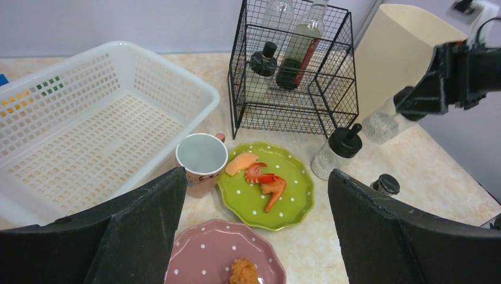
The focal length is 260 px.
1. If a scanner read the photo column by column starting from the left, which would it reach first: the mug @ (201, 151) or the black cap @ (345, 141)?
The mug.
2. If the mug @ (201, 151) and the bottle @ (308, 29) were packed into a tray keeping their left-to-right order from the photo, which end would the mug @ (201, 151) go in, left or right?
Left.
